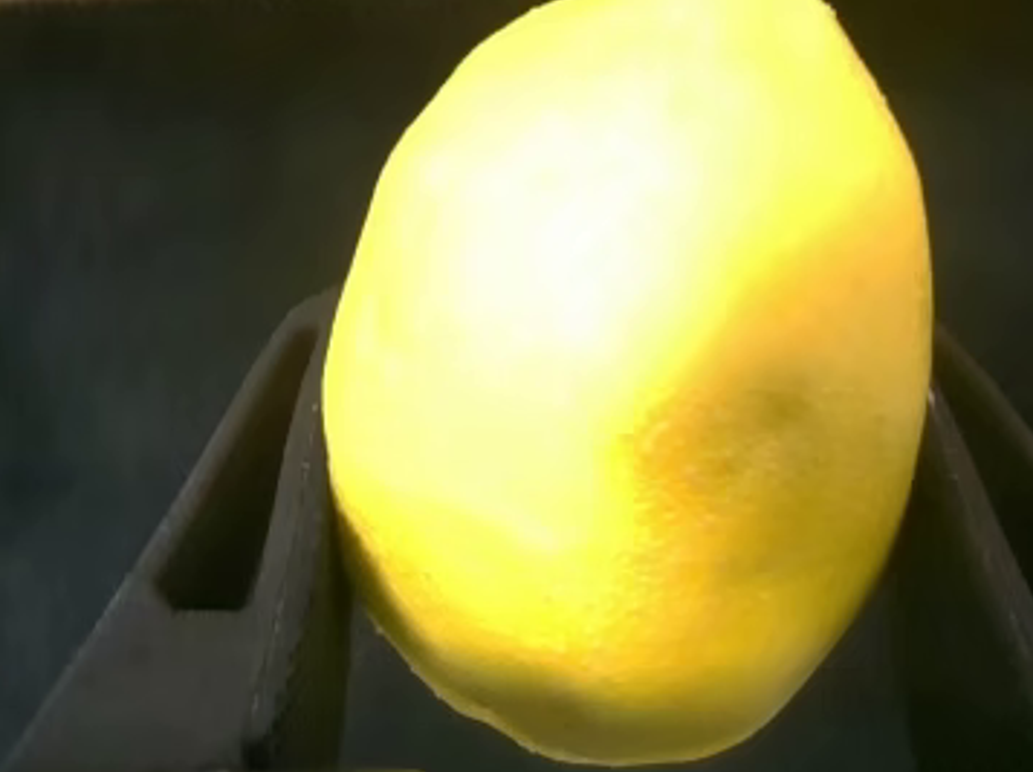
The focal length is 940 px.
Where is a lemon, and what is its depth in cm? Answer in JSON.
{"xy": [626, 354], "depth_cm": 8.0}
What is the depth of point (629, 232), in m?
0.081
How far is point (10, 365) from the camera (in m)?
0.210
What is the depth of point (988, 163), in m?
0.203
